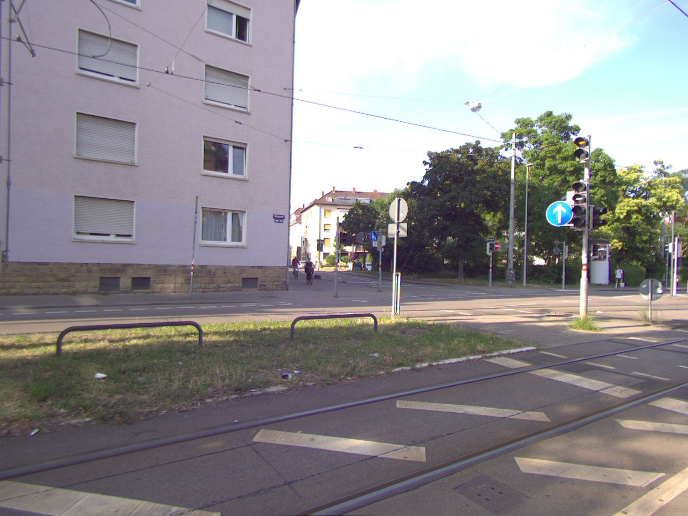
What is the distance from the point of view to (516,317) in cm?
1103

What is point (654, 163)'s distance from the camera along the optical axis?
43216 millimetres

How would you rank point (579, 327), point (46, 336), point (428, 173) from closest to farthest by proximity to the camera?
point (46, 336), point (579, 327), point (428, 173)

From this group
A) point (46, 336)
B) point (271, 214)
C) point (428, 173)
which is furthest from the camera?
point (428, 173)

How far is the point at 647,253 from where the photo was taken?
43.8m

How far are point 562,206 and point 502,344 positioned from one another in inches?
197

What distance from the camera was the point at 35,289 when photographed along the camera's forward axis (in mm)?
14222

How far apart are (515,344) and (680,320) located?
24.6 ft

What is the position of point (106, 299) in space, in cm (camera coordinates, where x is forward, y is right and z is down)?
(1344, -770, 131)

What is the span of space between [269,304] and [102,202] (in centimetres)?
763

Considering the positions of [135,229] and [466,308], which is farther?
[135,229]

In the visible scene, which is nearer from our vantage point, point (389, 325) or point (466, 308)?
point (389, 325)

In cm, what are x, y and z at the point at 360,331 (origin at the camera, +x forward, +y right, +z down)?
(793, 30, 132)

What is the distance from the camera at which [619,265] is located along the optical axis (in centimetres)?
4126

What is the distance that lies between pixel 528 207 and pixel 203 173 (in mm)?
26167

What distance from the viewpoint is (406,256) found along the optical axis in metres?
43.3

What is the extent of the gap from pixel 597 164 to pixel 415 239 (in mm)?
17917

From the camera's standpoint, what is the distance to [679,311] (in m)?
14.2

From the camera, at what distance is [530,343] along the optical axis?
7.76m

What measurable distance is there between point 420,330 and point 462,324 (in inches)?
50.5

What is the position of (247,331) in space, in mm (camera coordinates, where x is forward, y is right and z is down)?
(7739, -1790, 1304)

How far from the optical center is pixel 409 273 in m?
42.1

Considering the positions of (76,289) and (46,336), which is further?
(76,289)
